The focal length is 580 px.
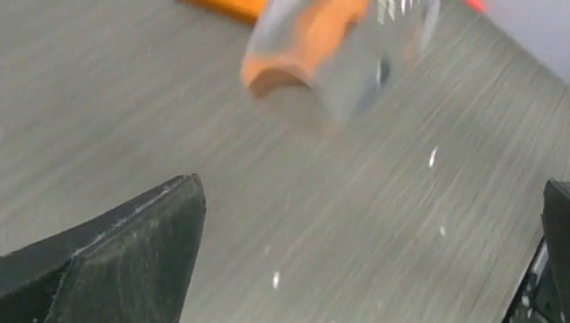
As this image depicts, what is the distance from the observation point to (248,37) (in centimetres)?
64.7

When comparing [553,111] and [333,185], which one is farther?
[553,111]

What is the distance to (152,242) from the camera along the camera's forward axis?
123mm

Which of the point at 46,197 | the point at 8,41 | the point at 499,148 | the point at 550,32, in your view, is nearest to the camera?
the point at 46,197

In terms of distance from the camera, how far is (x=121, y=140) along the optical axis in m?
0.541

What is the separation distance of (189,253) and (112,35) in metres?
0.492

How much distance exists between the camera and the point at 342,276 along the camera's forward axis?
53.3cm

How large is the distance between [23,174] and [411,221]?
0.347 metres

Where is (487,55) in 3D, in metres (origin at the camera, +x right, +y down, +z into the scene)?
(0.275, -0.144, 0.754)

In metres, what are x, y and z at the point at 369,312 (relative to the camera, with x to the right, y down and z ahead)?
(0.077, 0.134, 0.522)

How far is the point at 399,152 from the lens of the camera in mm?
623

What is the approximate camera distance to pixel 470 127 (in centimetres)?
67.7

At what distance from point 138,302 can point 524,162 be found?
0.641 metres

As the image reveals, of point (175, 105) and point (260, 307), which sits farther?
point (175, 105)

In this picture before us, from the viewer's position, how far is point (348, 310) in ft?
1.700

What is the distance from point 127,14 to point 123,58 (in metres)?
0.059

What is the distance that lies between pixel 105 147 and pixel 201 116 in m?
0.091

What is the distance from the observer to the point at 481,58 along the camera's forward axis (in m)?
0.748

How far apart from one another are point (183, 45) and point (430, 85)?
0.956 ft

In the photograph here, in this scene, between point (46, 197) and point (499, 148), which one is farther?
point (499, 148)

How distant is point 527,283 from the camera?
0.586 meters

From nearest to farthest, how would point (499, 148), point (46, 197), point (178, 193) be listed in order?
point (178, 193)
point (46, 197)
point (499, 148)

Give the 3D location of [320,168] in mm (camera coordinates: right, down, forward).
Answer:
(37, 7, 586)
